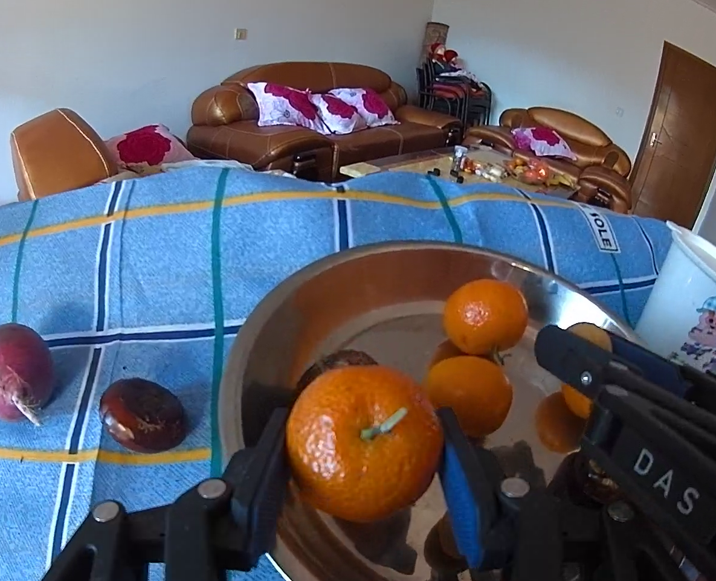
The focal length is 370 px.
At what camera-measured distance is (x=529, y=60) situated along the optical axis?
3.079m

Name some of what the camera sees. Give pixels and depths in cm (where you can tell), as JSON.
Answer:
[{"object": "dark brown fruit", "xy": [143, 414], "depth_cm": 12.6}, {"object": "blue checked tablecloth", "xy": [132, 273], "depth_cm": 19.8}, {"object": "purple passion fruit", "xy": [12, 370]}, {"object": "large orange mandarin", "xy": [365, 441], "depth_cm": 8.5}, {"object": "steel bowl", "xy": [266, 328], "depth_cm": 16.1}]

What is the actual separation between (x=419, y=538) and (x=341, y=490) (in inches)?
2.58

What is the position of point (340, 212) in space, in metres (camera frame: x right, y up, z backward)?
(-0.011, 0.048, -0.225)

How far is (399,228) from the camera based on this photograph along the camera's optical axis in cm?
23.8

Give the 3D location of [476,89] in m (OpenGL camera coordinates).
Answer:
(1.212, 2.126, -3.319)

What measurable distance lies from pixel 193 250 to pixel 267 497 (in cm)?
17.1

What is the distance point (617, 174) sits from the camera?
8.481 feet

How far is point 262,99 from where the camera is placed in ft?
6.692

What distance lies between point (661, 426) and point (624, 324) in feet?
0.565

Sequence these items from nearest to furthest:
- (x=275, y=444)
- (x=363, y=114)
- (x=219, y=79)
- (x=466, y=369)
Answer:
(x=275, y=444) < (x=466, y=369) < (x=219, y=79) < (x=363, y=114)

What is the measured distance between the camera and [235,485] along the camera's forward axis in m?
0.074

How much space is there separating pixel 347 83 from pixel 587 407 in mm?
3120

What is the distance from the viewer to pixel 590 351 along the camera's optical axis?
115 mm

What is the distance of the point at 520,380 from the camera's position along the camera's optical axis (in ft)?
0.639

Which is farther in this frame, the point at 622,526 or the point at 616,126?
the point at 616,126

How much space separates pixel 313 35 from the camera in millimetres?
2544

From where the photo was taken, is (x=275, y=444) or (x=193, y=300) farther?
(x=193, y=300)
